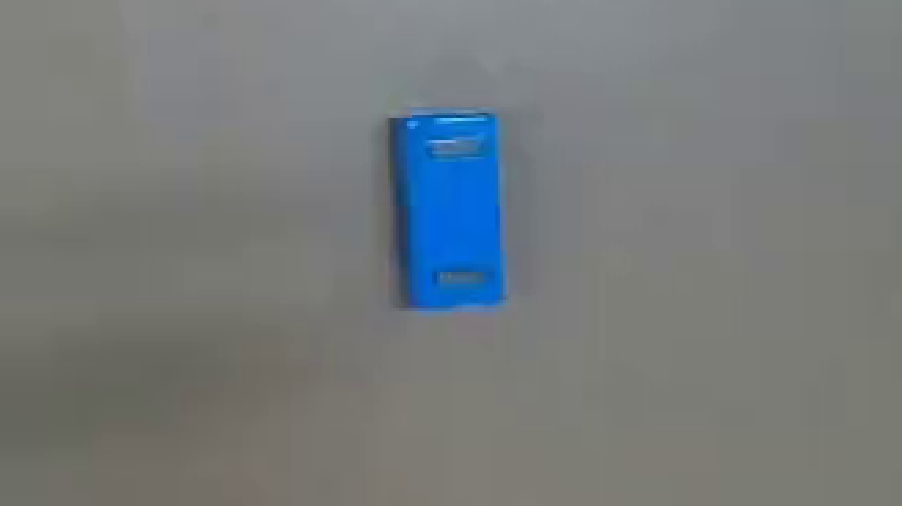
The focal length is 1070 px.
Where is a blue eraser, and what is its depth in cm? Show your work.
Location: (444, 149)
Opposite edges: (445, 113), (453, 305)
Apparent span = √((453 - 445)² + (305 - 113)²) = 192 px
True span ≈ 10.8 cm
Depth = focal length × true span / apparent span = 1070 × 10.8 / 192 = 60.2 cm
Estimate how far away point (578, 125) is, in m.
0.614
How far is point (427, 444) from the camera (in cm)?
63.0
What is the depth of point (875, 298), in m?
0.631
